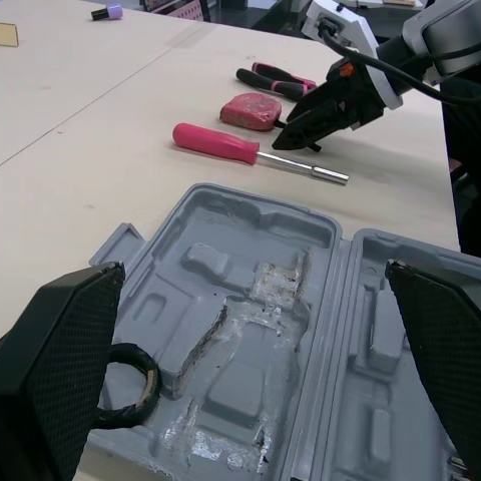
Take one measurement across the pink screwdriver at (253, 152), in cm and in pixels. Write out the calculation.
Physical span ≈ 17.4 cm
Opposite edges: (172, 132), (348, 177)
Span in pixels = √((348 - 172)² + (177 - 132)²) = 182 px
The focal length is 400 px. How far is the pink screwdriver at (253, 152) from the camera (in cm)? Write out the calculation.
Distance from the camera = focal length · physical span / span in pixels = 400 · 17.4 / 182 = 38.2 cm
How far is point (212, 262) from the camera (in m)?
0.254
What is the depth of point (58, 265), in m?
0.270
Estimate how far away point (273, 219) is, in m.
0.298
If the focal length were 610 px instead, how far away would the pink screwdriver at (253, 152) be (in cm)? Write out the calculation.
Distance from the camera = focal length · physical span / span in pixels = 610 · 17.4 / 182 = 58.3 cm
